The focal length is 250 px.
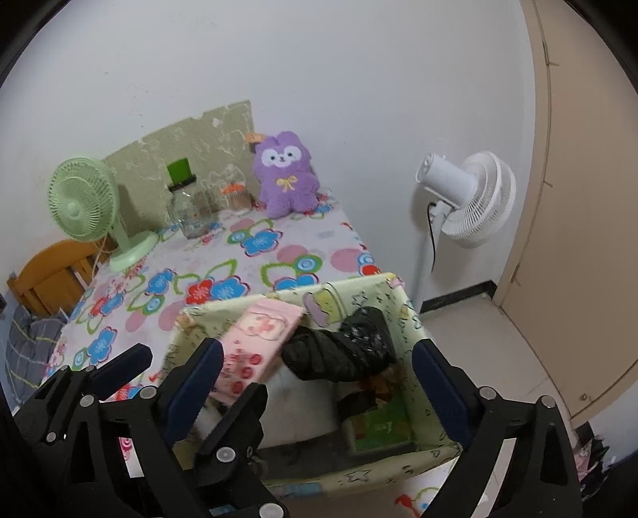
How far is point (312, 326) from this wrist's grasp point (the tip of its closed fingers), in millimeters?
89

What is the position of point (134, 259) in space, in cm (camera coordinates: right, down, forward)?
(-46.0, -3.6, 49.7)

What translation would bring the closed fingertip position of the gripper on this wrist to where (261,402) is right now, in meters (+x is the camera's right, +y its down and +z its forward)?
(-0.027, 0.025, -0.026)

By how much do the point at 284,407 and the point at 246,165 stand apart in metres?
0.605

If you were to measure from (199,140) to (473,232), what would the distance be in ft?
2.402

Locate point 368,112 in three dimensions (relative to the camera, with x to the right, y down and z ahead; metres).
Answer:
(0.138, -0.434, 0.550)

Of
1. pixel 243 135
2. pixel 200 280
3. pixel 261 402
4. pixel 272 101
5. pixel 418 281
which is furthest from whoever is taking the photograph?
pixel 418 281

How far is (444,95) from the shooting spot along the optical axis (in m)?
0.523

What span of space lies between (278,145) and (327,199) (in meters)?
0.181

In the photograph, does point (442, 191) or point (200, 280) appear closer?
point (200, 280)

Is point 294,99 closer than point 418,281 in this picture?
Yes

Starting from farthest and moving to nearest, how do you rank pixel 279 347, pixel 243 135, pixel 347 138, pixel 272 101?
1. pixel 347 138
2. pixel 243 135
3. pixel 272 101
4. pixel 279 347

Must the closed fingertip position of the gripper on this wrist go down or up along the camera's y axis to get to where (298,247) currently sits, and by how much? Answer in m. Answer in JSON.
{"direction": "up", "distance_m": 0.083}

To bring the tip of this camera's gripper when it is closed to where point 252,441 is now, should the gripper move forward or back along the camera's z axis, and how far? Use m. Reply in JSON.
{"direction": "back", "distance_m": 0.054}

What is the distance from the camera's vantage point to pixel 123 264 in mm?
483

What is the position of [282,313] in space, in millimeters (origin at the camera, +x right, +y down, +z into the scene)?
(-25, 29, 173)

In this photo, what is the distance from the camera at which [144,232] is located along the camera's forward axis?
22.94 inches

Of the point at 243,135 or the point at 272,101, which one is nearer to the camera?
the point at 272,101

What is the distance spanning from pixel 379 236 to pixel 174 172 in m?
0.641

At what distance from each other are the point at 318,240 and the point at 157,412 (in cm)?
40.0

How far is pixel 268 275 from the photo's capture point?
1.250 feet

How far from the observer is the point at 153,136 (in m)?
0.471

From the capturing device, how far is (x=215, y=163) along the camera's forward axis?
0.566 metres

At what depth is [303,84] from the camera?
1.578 ft

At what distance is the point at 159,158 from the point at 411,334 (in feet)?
2.308

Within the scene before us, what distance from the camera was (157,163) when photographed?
521 mm

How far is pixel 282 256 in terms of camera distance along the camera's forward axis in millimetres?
418
